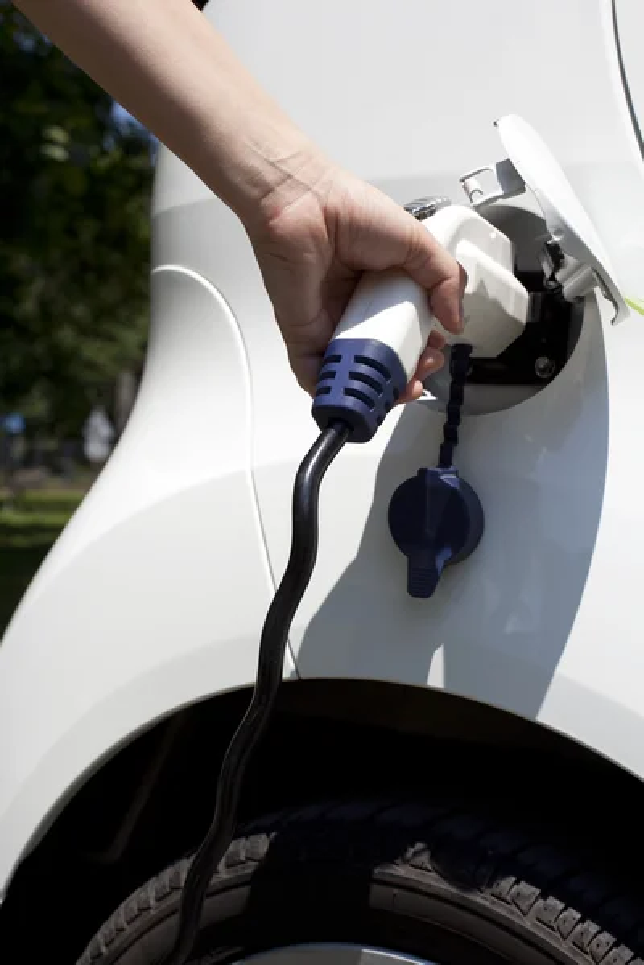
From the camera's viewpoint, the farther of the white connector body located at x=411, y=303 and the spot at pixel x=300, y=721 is the spot at pixel x=300, y=721.
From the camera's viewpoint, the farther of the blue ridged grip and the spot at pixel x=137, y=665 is the spot at pixel x=137, y=665.
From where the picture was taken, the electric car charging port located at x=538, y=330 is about 1.3 meters away.
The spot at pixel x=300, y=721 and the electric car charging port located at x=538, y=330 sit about 0.4 meters from each other.
